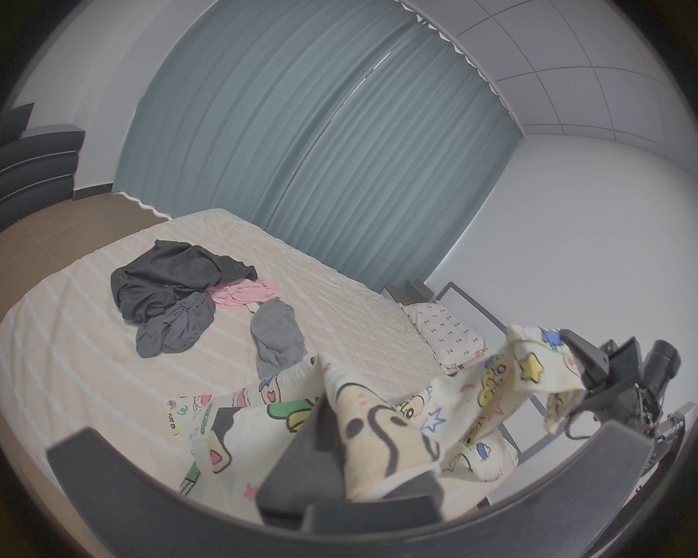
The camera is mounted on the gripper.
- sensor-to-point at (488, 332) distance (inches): 44.7
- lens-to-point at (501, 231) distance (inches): 54.0
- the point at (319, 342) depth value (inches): 24.8
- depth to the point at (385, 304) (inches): 55.3
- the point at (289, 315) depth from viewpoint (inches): 20.3
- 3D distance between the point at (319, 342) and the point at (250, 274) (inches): 13.2
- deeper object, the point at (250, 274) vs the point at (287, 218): point at (287, 218)
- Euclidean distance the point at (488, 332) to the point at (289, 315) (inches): 53.7
